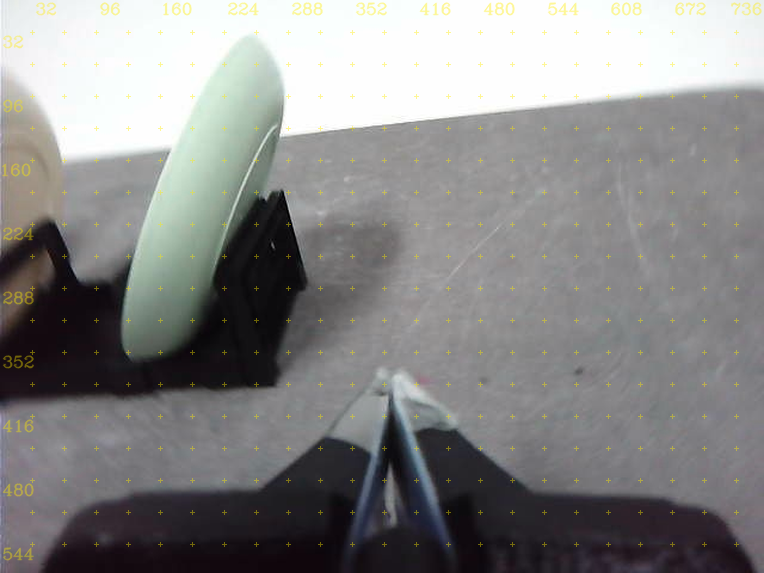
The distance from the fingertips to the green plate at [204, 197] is 157 mm.
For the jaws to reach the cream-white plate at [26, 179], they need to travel 242 mm to the left, 8 mm up and 245 mm forward.
